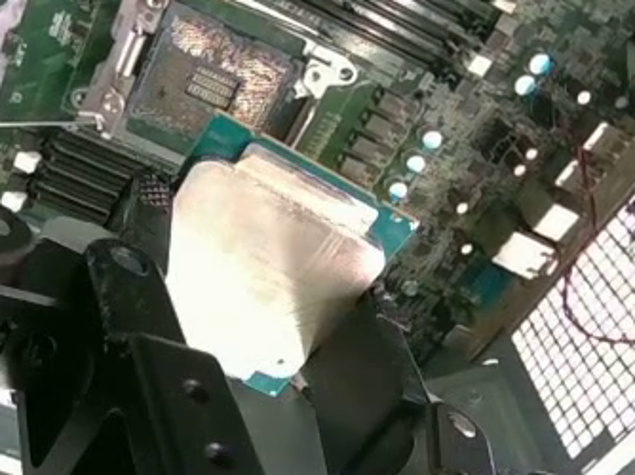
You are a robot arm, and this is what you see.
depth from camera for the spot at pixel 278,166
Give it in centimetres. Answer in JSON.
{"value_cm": 13.8}
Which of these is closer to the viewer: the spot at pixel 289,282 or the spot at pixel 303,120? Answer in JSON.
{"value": "spot at pixel 289,282"}
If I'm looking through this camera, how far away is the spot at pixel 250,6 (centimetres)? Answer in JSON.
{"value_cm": 30.0}
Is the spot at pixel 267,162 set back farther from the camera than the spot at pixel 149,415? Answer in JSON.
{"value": true}
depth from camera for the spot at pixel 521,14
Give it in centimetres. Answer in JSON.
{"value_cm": 31.5}
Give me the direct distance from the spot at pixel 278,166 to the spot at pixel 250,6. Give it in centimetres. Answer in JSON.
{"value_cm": 18.0}
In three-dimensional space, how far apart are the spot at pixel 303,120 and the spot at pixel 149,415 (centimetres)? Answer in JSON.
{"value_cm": 25.5}
